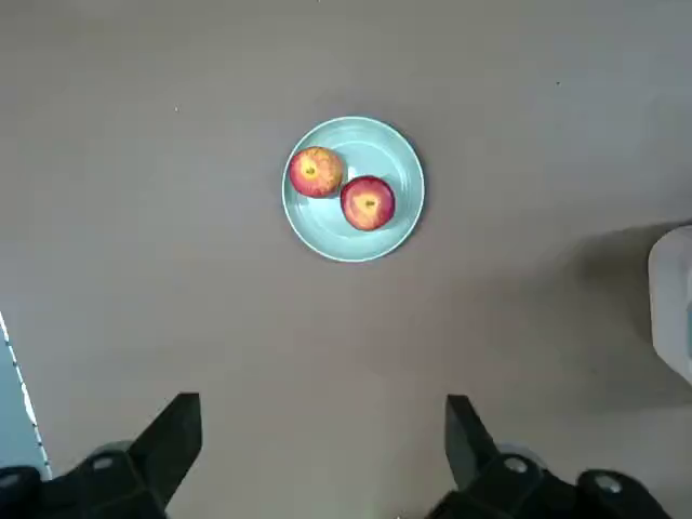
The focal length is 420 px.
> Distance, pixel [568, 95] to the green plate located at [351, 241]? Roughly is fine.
34 cm
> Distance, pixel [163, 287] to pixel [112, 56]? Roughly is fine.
36 cm
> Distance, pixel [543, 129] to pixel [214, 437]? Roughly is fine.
69 cm
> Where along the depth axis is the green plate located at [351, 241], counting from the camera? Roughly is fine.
61 cm
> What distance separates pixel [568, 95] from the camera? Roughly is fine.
54 cm
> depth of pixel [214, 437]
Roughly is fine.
71 cm
